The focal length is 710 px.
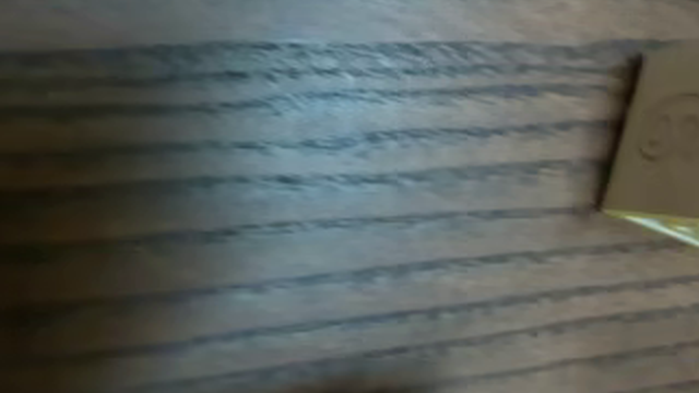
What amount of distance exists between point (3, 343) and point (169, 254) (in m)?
0.023

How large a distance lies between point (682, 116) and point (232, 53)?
69mm

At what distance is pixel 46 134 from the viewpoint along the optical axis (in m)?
0.100

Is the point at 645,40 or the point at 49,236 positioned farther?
the point at 645,40

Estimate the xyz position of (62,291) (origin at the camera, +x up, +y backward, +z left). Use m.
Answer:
(-0.013, -0.101, 0.037)

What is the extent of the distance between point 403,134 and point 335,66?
0.048 ft

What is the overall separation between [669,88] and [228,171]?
71 mm

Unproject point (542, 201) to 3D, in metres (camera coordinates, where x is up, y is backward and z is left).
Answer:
(-0.001, -0.119, -0.033)

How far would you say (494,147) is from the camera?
11.6cm

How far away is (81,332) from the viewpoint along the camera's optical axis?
0.334 feet

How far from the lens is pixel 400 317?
11.3 cm

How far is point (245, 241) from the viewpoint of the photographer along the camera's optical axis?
107 millimetres

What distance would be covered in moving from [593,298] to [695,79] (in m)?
0.042

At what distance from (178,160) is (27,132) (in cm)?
1.9

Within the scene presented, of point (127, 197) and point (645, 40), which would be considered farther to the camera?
point (645, 40)

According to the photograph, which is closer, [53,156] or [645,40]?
[53,156]

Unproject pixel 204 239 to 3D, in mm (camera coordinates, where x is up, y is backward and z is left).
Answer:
(-6, -105, 20)

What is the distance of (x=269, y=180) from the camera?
10.7cm

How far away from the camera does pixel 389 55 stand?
0.111 meters

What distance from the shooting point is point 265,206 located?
10.7 cm

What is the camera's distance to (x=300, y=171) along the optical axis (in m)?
0.108
